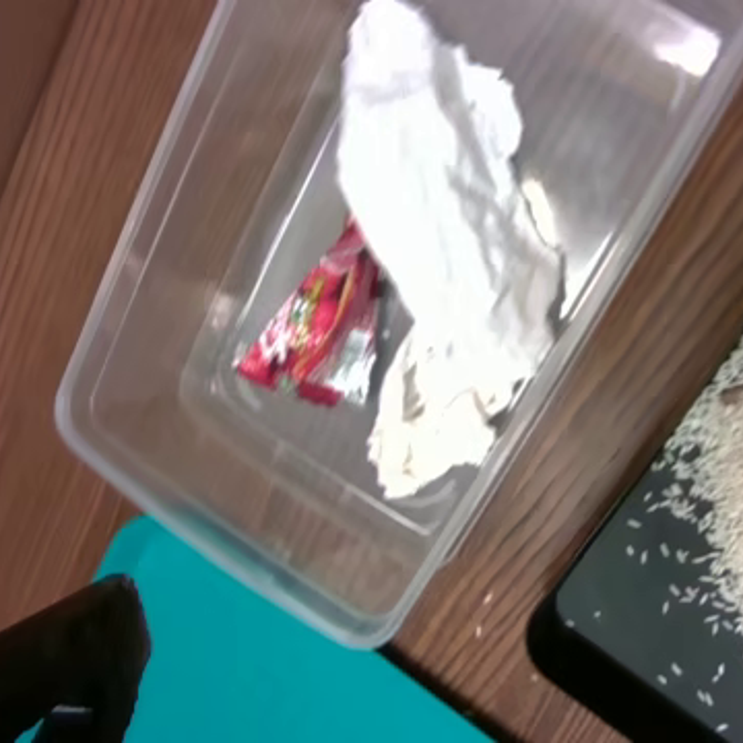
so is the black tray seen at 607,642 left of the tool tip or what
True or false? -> False.
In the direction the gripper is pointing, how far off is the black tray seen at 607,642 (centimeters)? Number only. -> 18.7
